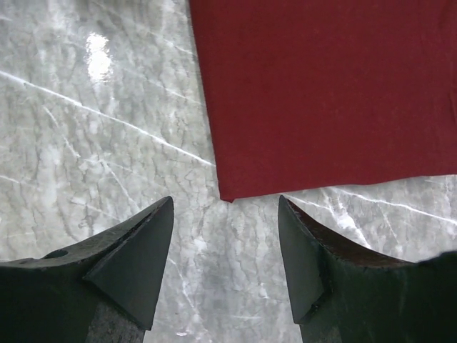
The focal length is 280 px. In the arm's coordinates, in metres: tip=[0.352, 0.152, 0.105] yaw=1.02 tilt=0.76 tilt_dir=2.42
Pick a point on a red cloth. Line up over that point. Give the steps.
Red cloth: pixel (327, 93)
Where the gripper would land: (211, 177)
Error right in the image ≈ 0.098 m
Error up in the image ≈ 0.072 m
Image right, in the arm's axes = (cos(yaw), sin(yaw)) = (cos(1.02), sin(1.02)) = (0.523, 0.852)
Image up, in the arm's axes = (-sin(yaw), cos(yaw)) = (-0.852, 0.523)
Move = error right · image right + error up · image up = 0.098 · (0.523, 0.852) + 0.072 · (-0.852, 0.523) = (-0.010, 0.121) m
Target = tip + move = (0.352, 0.152) + (-0.010, 0.121) = (0.342, 0.273) m
Distance to move = √((-0.010)² + 0.121²) = 0.121 m
Lined up before moving (within 0.02 m)? 0.121 ≥ 0.02, so no
